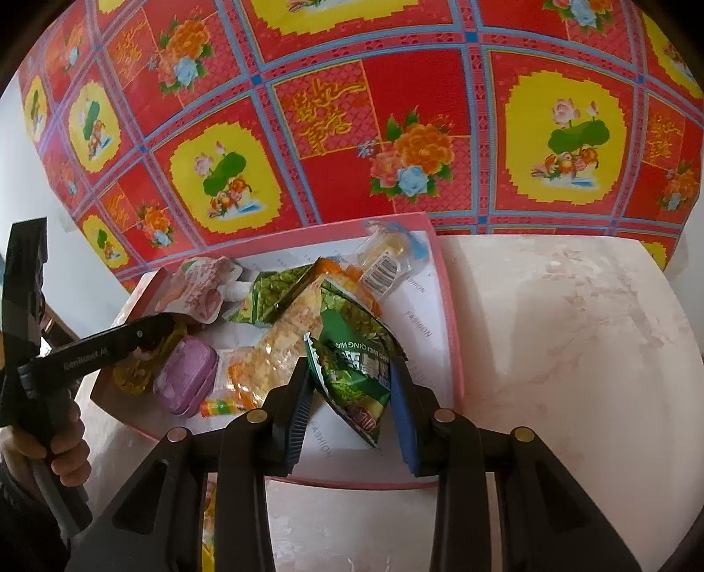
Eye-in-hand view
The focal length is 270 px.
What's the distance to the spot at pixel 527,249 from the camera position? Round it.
7 in
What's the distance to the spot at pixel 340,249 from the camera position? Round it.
8 in
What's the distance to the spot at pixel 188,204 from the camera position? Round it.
9 in
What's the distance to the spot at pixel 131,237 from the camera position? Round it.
11 in
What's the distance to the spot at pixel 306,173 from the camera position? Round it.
8 in
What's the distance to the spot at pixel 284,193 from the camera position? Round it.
8 in
